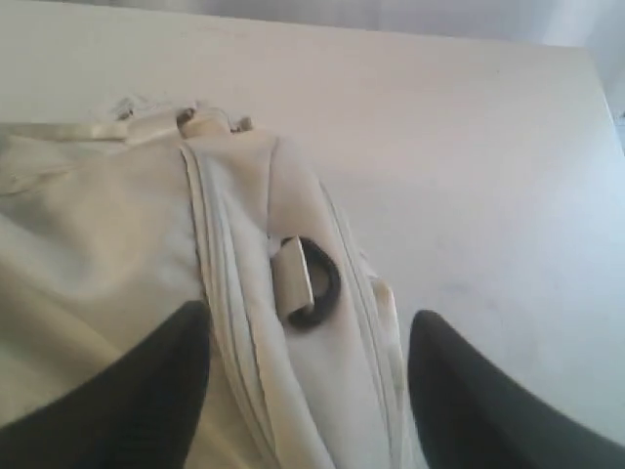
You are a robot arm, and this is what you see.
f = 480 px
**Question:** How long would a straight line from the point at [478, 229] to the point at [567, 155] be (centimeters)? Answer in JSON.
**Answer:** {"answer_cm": 14.3}

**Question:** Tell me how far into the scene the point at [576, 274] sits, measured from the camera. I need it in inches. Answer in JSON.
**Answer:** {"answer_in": 17.3}

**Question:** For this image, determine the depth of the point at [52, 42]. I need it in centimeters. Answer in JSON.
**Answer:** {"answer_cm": 61.3}

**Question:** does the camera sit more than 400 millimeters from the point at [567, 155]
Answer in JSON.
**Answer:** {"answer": true}

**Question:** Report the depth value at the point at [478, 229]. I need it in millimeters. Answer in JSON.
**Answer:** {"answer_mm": 465}

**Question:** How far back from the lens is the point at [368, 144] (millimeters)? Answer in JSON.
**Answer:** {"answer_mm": 520}

